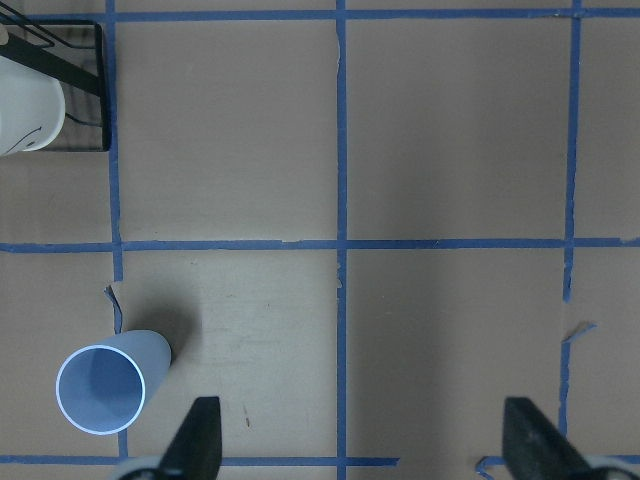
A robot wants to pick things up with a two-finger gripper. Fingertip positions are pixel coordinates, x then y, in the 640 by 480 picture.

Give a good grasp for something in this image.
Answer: [[85, 339], [147, 415]]

